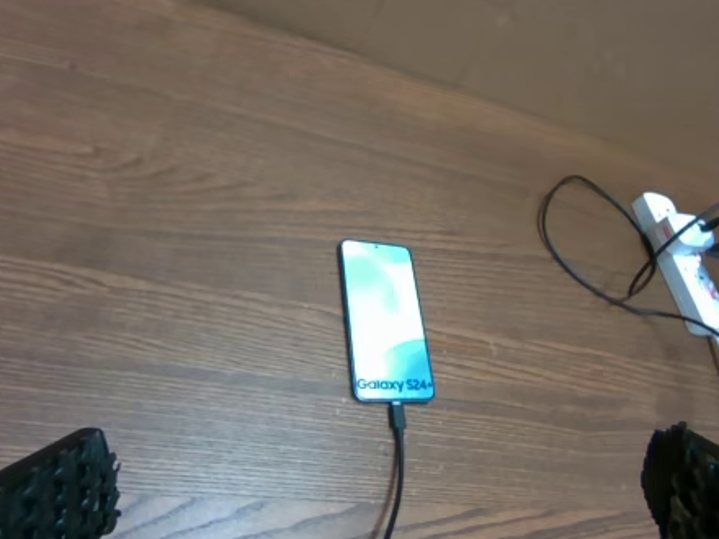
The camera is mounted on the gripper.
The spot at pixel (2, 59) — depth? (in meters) 0.481 m
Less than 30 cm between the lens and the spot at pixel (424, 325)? No
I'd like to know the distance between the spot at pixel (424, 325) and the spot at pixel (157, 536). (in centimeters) 27.7 cm
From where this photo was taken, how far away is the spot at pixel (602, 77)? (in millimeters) 723 mm
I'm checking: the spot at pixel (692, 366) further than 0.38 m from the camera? Yes
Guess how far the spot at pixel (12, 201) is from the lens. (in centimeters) 41.8 cm
